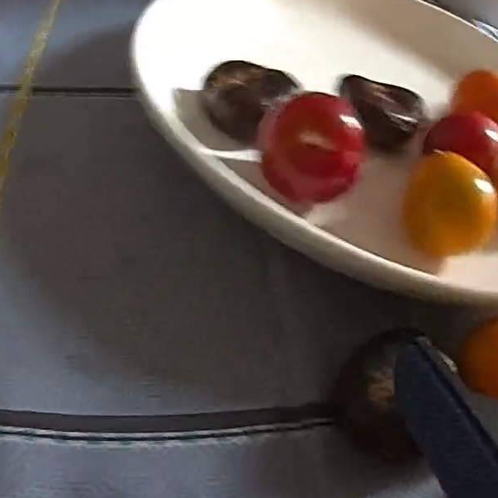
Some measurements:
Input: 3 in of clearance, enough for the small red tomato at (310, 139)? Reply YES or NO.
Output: YES
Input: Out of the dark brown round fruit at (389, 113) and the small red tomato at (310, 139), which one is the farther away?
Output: the dark brown round fruit
